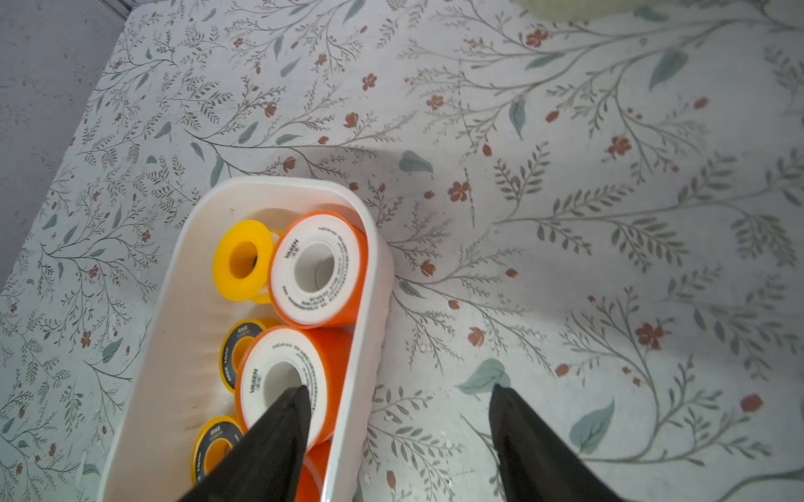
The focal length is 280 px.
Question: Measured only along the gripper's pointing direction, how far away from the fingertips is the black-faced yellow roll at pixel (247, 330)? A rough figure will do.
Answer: about 4 inches

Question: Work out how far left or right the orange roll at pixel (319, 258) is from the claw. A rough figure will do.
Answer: left: 2 inches

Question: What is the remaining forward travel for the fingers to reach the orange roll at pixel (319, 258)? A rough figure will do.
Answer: about 4 inches

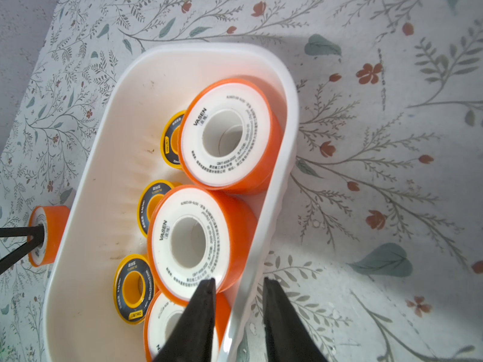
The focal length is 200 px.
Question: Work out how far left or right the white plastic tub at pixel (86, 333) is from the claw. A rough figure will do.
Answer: left: 5 inches

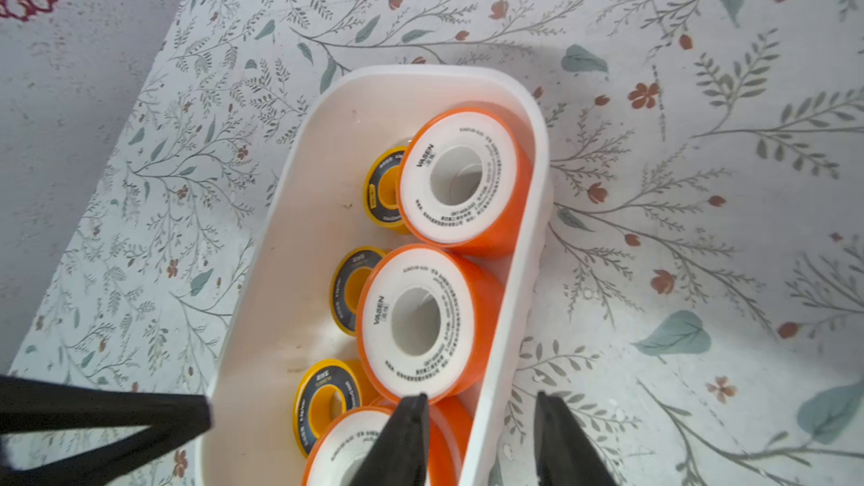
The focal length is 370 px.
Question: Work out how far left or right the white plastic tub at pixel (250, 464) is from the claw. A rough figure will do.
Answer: left: 5 inches

